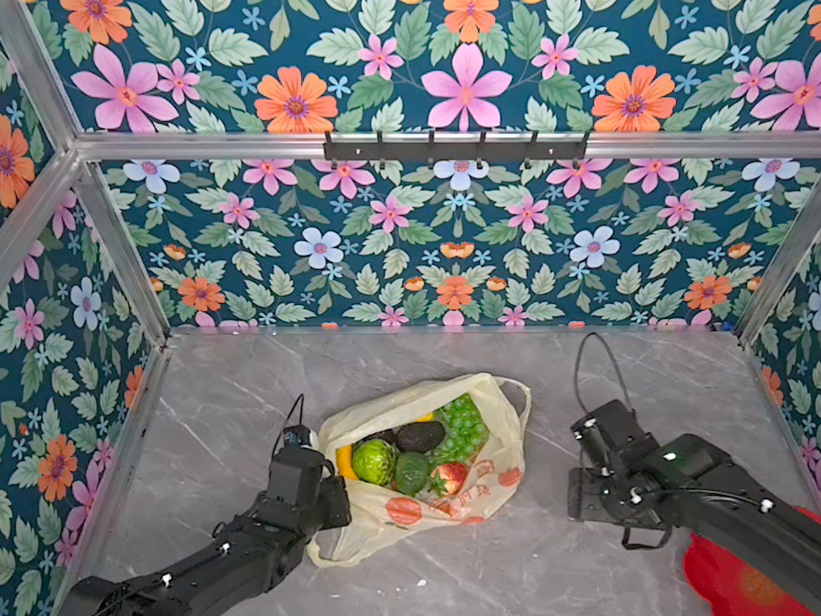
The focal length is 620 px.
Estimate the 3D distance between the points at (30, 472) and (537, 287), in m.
0.904
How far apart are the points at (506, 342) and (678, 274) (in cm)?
34.7
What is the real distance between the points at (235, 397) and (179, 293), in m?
0.249
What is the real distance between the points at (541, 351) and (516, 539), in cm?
40.6
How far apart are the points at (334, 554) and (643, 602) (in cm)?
45.8
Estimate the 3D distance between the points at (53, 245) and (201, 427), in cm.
36.7
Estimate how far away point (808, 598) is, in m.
0.494
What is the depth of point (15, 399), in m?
0.859
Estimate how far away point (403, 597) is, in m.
0.897
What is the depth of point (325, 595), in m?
0.900
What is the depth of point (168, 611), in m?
0.461
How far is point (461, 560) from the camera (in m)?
0.933
